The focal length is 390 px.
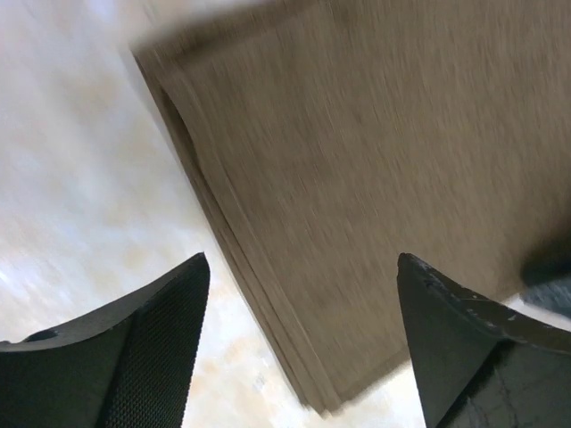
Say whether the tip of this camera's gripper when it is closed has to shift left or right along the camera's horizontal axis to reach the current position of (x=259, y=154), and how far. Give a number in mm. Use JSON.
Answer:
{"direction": "left", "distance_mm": 20}

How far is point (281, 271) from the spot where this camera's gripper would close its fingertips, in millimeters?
75

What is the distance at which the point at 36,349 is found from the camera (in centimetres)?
5.9

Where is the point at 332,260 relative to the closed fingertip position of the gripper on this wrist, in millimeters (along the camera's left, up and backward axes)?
(-21, -9, -82)

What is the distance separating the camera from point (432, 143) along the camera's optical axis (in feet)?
0.751

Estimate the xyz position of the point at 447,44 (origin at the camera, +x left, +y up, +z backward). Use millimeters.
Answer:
(-92, 97, -213)

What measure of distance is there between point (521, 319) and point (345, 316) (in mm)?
168

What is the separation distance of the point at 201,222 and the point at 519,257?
237mm

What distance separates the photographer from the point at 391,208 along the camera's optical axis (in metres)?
0.233

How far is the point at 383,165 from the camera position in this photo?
223 millimetres

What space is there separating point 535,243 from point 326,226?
0.587ft

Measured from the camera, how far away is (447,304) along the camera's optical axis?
0.094 m

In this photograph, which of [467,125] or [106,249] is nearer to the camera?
[106,249]

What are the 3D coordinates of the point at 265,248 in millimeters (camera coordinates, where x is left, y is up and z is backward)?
(11, -19, -215)

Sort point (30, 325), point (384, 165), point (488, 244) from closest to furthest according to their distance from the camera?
1. point (30, 325)
2. point (384, 165)
3. point (488, 244)

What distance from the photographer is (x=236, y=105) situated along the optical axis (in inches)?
7.38

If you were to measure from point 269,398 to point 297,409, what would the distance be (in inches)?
0.97

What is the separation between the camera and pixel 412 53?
8.20 inches

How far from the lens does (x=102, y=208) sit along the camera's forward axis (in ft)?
0.602

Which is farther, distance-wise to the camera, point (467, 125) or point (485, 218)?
point (485, 218)

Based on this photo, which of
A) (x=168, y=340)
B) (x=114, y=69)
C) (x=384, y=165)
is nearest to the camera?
(x=168, y=340)

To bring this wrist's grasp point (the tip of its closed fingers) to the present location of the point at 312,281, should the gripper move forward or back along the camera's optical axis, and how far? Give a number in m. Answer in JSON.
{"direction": "forward", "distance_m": 0.082}

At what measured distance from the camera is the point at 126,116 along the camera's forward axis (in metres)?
0.175

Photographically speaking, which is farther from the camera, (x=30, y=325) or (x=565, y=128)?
(x=565, y=128)

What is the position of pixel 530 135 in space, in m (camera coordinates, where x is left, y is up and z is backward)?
(-0.166, 0.054, -0.252)

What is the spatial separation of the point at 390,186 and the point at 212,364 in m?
0.148

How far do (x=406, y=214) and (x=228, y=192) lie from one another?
4.43 inches
